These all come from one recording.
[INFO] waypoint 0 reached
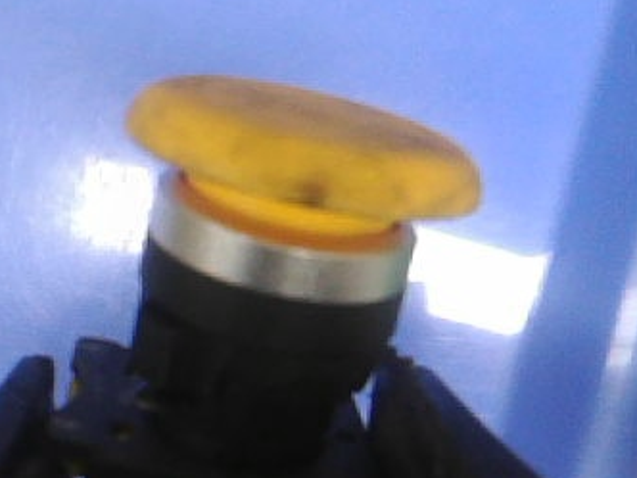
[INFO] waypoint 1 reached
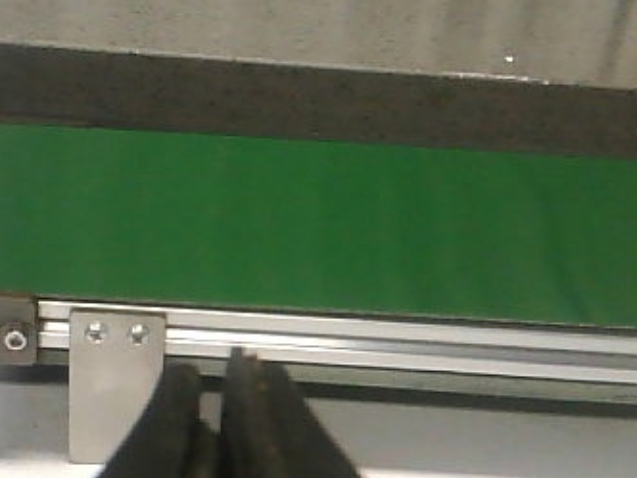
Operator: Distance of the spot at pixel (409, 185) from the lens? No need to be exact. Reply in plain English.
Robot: Roughly 43cm from the viewpoint.
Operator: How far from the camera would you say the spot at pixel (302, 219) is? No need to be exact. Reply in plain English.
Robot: Estimated at 39cm.
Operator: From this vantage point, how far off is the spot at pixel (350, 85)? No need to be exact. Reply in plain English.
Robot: Maybe 50cm.
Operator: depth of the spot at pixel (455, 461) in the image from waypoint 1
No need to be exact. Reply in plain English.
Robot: 38cm from the camera.
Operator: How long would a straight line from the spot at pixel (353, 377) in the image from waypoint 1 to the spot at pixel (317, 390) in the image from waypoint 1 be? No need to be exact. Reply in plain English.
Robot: Somewhere around 7cm.
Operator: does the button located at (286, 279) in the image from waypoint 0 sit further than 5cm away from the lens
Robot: Yep.
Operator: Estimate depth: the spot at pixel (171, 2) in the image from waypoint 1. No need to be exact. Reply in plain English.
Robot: That's 57cm.
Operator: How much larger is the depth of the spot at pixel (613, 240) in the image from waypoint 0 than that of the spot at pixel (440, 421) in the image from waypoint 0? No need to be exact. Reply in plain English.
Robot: Depth difference is 11cm.
